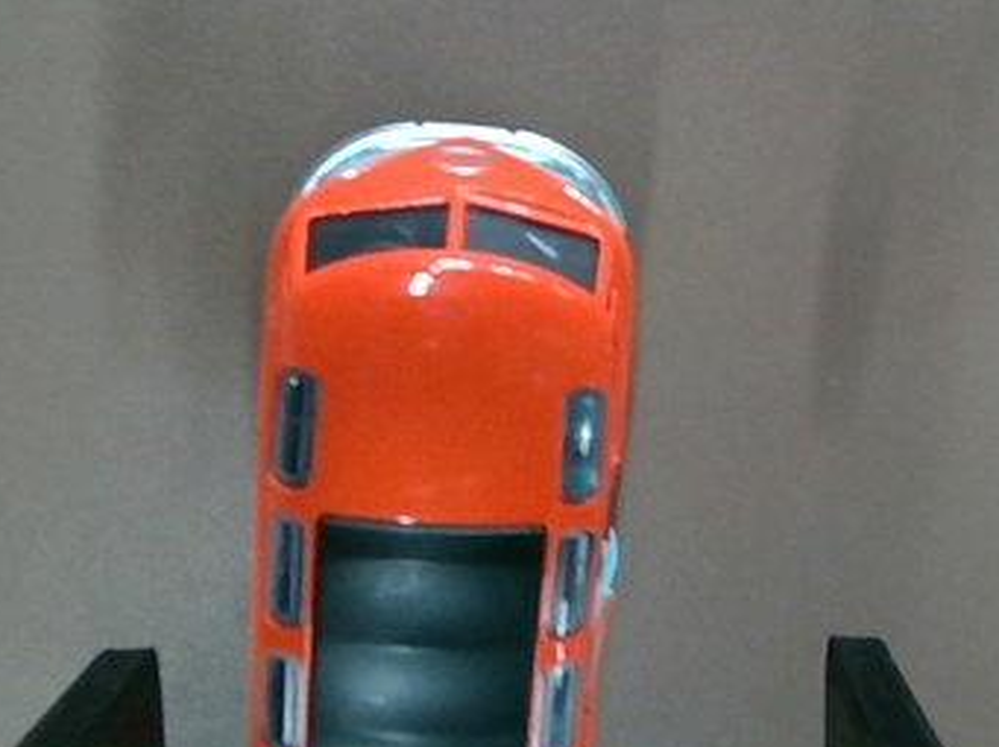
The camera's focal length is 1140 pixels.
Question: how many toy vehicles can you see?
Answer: just one

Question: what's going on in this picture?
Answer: a glossy orange-red toy van or bus with an open roof section sits on a plain brownish surface, with two dark gripper fingertips at the bottom corners.

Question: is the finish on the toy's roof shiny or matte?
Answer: shiny and smooth

Question: how far to the bus near (x=449, y=522) from the fingertips
Answer: 1.7 inches, roughly.

